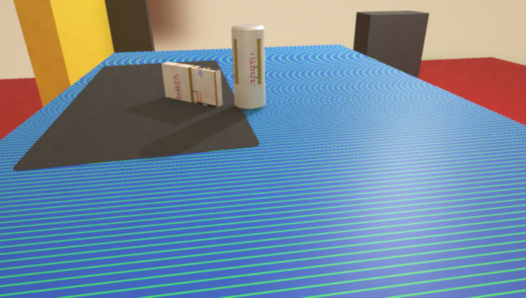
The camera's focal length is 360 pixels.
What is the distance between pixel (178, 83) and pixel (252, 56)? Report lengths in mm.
165 millimeters.
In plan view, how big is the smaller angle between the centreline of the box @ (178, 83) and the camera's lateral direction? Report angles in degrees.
34 deg.
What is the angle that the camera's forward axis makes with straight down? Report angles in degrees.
65 deg.
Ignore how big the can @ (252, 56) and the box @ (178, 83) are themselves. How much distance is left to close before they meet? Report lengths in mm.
22 millimeters.
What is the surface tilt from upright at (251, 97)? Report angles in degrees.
0 deg.
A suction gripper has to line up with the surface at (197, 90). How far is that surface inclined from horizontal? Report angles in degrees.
90 deg.
